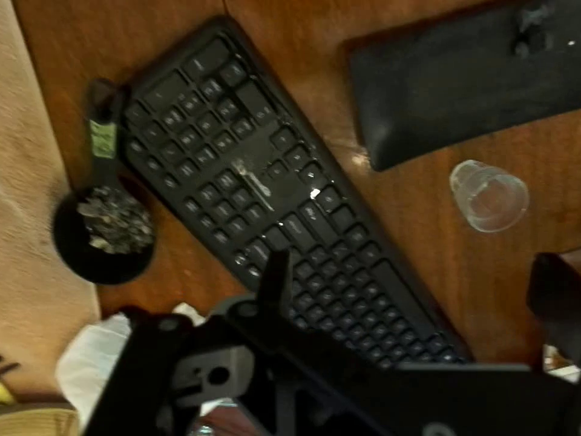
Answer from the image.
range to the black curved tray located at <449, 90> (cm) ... 34.2
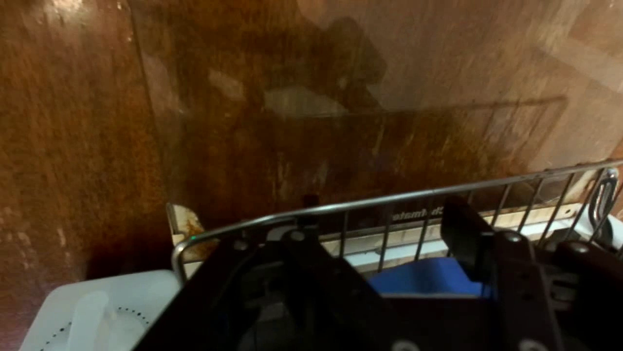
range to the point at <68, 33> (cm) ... 14.2
